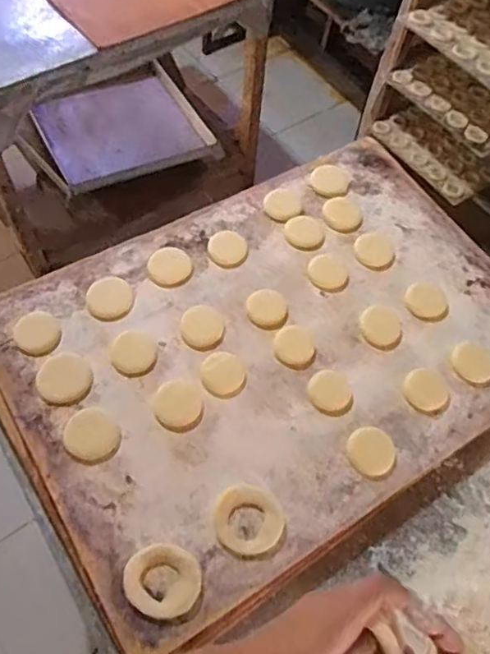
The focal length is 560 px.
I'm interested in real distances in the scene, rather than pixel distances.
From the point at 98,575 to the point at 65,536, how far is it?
54 mm

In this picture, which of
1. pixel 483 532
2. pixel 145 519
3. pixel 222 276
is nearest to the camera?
pixel 145 519

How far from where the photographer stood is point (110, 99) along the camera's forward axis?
6.585 feet

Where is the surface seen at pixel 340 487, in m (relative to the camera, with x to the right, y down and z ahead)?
(0.100, 0.168, 0.589)

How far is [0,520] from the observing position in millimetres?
1503

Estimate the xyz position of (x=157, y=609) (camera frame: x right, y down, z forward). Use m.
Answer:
(-0.080, 0.258, 0.512)

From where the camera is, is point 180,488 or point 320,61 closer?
point 180,488

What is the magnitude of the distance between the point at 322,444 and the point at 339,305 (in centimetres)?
17.9

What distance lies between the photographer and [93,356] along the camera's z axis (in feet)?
2.069

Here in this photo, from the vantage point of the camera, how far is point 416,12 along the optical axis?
1636mm

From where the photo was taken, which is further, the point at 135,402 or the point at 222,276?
the point at 222,276

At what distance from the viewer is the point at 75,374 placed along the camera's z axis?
61.9cm

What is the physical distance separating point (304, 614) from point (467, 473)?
0.331 metres

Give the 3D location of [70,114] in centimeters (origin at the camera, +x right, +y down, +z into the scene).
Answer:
(-61.3, -74.7, 197.2)

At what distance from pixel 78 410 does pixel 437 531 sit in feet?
1.330

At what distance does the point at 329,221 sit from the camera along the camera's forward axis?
75.5 cm

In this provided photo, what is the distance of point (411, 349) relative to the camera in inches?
26.52

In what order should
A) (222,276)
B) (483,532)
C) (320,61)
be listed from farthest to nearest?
(320,61)
(222,276)
(483,532)

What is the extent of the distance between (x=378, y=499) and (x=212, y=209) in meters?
0.419

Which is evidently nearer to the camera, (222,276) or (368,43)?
(222,276)

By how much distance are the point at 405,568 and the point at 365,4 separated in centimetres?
179.4

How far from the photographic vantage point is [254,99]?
1.747 m

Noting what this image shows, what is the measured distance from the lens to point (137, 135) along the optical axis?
2129mm
